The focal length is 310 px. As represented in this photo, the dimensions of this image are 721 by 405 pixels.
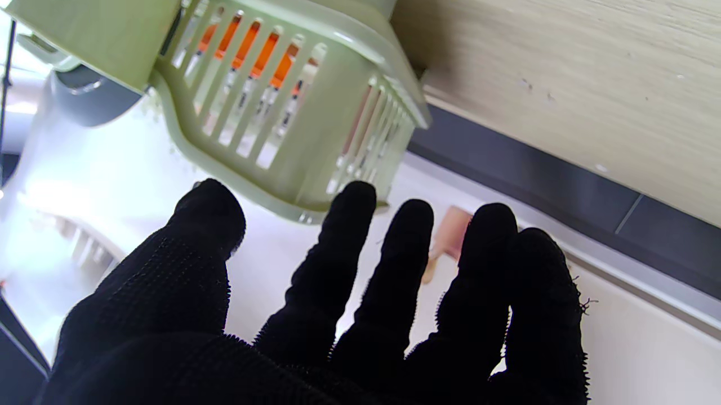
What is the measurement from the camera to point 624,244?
0.464m

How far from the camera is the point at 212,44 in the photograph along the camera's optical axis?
249mm

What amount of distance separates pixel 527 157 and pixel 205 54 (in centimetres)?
49.4

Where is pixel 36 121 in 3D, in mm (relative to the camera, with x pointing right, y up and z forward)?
(-1001, 279, 962)

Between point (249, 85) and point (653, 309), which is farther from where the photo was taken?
point (653, 309)

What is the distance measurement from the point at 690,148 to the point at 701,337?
35.5cm

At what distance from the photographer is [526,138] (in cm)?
45.7

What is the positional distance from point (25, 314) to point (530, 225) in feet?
5.009

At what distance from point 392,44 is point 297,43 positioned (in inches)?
2.76

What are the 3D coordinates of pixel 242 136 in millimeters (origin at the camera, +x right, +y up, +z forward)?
(-83, 55, 235)

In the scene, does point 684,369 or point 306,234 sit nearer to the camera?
point 684,369

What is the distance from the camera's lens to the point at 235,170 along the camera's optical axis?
23.3cm

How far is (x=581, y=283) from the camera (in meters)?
0.490

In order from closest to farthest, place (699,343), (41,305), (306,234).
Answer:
(699,343) → (306,234) → (41,305)

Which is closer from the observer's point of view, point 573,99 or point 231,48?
point 231,48

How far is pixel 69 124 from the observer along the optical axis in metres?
0.924

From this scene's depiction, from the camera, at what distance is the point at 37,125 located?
958 millimetres

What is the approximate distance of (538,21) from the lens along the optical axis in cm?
19.9

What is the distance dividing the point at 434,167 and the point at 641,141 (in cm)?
33.1

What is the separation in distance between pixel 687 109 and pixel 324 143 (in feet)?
0.834

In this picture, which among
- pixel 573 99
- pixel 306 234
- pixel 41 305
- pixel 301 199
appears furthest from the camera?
pixel 41 305

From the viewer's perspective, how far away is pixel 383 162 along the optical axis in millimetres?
373

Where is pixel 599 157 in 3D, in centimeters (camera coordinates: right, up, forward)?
(31.5, 6.5, 38.8)
